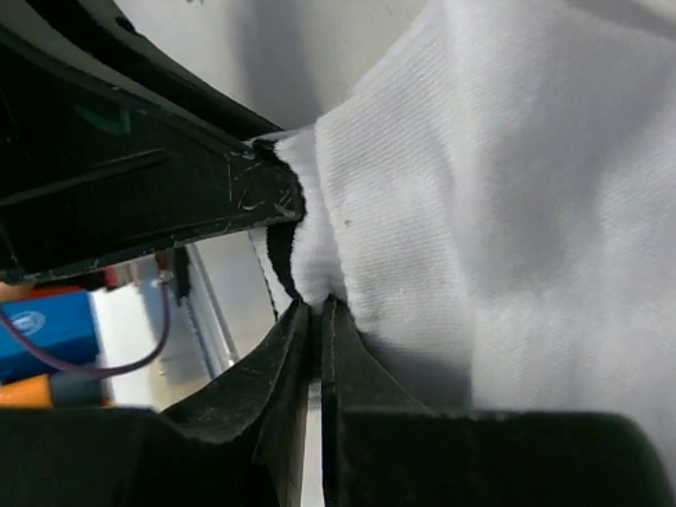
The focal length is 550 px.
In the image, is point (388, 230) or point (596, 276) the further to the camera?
point (388, 230)

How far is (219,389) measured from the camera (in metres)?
0.09

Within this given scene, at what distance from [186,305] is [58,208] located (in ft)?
1.04

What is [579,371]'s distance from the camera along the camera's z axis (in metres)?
0.09

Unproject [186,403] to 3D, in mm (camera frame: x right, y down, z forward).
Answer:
(-22, 22, 79)

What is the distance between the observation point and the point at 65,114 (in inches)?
5.62

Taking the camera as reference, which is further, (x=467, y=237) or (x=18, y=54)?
(x=18, y=54)

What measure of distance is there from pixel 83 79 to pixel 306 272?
7.2 centimetres

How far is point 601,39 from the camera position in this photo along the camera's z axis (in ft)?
0.22

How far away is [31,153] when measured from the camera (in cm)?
15.0

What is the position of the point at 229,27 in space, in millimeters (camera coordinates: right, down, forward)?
(-42, -88, 210)

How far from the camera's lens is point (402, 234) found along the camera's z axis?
0.12 metres

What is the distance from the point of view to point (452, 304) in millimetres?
113

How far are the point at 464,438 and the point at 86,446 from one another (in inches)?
0.90

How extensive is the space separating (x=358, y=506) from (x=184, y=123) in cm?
12.2

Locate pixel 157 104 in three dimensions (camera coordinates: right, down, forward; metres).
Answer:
(-0.045, -0.037, 0.136)

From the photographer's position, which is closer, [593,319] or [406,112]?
[593,319]

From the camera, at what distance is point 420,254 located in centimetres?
11.5

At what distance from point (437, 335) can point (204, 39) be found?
0.634ft

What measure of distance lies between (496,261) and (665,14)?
1.79 inches

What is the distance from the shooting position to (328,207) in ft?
0.43

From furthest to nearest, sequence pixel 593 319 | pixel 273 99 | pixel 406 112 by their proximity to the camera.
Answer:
pixel 273 99 > pixel 406 112 > pixel 593 319

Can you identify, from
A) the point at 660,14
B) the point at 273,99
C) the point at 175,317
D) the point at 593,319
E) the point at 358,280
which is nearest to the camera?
the point at 660,14
